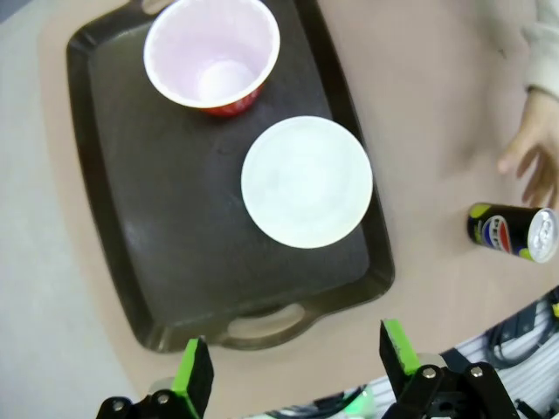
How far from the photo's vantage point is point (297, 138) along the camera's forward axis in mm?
283

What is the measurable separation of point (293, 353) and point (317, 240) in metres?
0.15

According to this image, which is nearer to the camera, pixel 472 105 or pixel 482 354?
pixel 472 105

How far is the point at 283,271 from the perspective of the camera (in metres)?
0.33

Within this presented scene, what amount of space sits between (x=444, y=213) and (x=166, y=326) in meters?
0.34

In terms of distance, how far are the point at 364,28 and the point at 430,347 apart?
1.288 feet

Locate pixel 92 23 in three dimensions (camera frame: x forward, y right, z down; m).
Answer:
(0.274, -0.217, -0.222)

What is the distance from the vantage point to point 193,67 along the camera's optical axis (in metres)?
0.28

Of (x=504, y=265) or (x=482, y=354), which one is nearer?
(x=504, y=265)

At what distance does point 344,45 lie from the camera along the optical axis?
0.31 metres

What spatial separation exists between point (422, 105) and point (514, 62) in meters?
0.18

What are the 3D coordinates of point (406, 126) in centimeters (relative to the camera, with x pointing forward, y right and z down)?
(31.9, 13.9, -9.6)

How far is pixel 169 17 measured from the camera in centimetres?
19.8

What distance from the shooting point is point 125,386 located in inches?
13.56

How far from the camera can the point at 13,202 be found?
0.32m

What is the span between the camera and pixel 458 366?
19.12 inches

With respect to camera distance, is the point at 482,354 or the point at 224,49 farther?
the point at 482,354
